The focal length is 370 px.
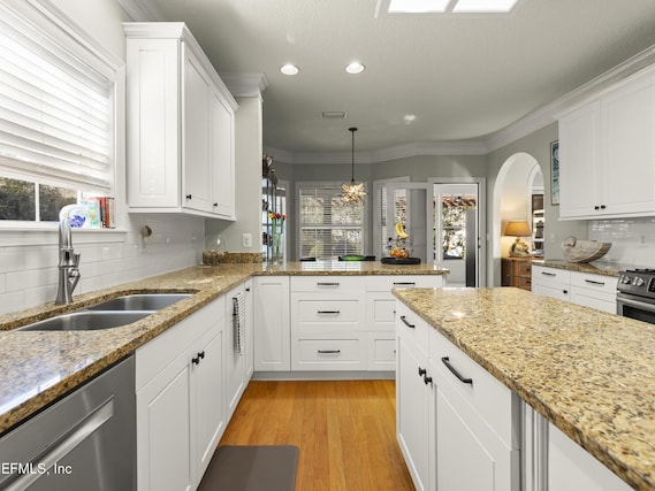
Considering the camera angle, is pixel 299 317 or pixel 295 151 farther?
pixel 295 151

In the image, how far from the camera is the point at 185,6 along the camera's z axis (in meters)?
2.37

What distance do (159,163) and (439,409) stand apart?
6.28ft

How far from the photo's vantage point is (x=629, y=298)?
261 centimetres

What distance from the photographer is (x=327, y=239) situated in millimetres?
6790

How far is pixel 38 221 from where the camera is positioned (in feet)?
5.07

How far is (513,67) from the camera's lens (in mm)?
3336

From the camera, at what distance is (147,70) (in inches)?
83.7

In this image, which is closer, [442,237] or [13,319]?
[13,319]

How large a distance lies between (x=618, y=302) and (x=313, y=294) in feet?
7.17

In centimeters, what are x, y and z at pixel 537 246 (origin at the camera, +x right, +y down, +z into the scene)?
(355, 2, 642)

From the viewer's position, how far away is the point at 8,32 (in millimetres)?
1353

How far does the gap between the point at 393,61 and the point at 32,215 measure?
2.84 metres

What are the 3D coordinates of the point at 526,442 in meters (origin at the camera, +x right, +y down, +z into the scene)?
(0.39, 0.39, 0.74)

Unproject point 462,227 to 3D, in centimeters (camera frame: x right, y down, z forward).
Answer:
(230, -32, 645)

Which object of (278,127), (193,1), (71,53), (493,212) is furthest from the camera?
(493,212)

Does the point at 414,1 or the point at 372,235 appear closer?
the point at 414,1

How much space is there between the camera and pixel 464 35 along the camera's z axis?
2787 millimetres

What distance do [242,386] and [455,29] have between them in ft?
9.72

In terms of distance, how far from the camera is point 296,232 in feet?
21.9

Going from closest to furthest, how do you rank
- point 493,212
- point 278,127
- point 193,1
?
point 193,1 < point 278,127 < point 493,212

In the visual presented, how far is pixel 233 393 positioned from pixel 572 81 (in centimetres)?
410

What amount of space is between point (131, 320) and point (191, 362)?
1.09 ft
